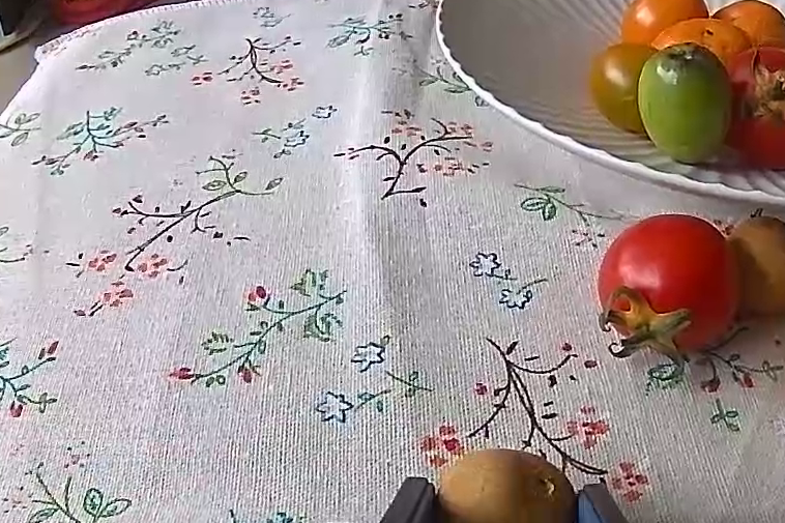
the red tomato seen at x=668, y=280 range from camera = 186 millimeters
the red tomato seen at x=668, y=280 grasp width = 36 millimeters
the white ribbed bowl seen at x=524, y=22 camera depth = 278 millimeters
the floral cloth seen at x=242, y=270 z-depth = 222 millimeters
